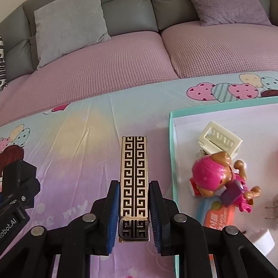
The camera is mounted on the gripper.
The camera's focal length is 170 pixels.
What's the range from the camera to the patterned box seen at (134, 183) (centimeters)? It's roughly 11.3 centimeters from the lens.
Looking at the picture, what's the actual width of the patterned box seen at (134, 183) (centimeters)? Best guess: 1.9 centimeters.
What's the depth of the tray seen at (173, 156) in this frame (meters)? I'd say 0.202 meters.
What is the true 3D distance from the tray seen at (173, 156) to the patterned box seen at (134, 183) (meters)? About 0.101 meters apart.
